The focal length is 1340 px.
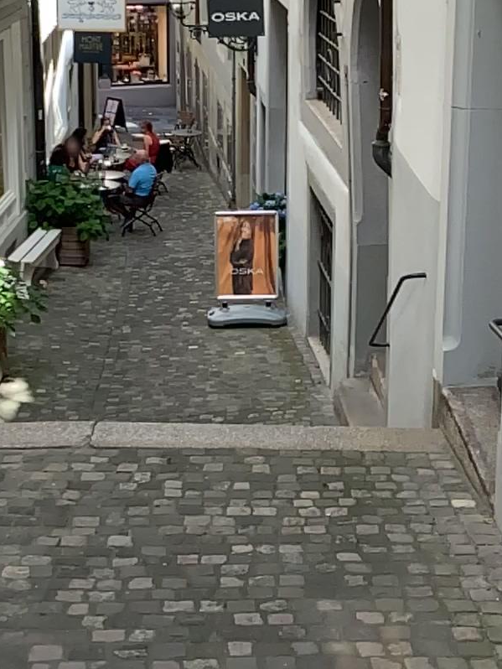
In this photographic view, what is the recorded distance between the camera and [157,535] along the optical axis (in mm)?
5018

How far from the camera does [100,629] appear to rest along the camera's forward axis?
4226 mm

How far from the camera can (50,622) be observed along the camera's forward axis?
4280mm

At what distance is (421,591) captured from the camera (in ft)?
14.7
